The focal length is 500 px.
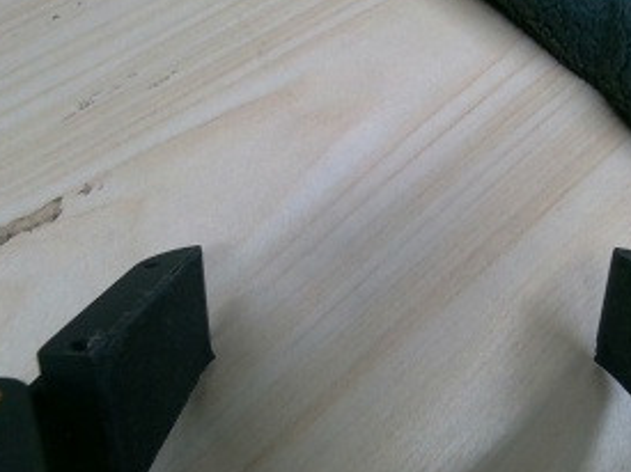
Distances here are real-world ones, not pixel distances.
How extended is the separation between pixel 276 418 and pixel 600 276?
0.249 feet

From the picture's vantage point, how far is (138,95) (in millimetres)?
132

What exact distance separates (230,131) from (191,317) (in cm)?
5.8

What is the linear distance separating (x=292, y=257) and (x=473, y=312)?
41 millimetres

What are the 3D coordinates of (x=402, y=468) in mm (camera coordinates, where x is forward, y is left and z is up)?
(92, -17, -44)

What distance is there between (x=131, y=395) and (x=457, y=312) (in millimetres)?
66

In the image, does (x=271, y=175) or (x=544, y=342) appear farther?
(x=271, y=175)

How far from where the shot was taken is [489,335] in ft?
0.332

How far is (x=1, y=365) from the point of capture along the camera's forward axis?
10.5 cm

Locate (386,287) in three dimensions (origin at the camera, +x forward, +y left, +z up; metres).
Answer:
(0.107, -0.016, -0.011)

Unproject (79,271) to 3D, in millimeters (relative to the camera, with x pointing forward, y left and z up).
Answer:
(112, 51, -8)

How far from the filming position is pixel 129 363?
0.215 ft

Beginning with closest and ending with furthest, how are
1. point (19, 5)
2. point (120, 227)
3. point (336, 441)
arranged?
point (336, 441) < point (120, 227) < point (19, 5)

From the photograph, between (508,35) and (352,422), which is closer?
(352,422)

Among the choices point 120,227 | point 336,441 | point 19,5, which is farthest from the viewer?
point 19,5

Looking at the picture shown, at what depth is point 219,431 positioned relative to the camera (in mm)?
97

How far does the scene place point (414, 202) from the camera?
0.115 metres

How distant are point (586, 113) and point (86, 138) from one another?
0.416ft

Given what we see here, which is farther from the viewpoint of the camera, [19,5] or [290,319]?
[19,5]

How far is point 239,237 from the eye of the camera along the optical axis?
11.4 centimetres

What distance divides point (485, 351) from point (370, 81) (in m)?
0.075

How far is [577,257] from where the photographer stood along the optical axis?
107mm

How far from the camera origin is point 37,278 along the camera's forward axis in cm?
11.2
